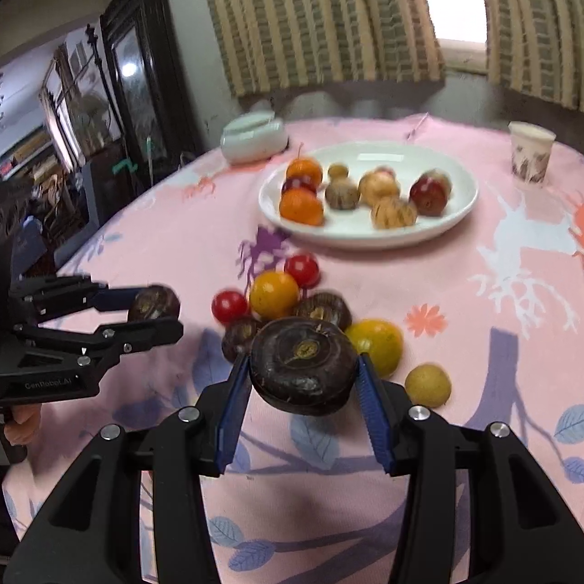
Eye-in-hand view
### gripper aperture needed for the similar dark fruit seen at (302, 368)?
Approx. 4.4 cm.

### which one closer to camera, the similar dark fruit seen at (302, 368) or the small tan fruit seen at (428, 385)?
The similar dark fruit.

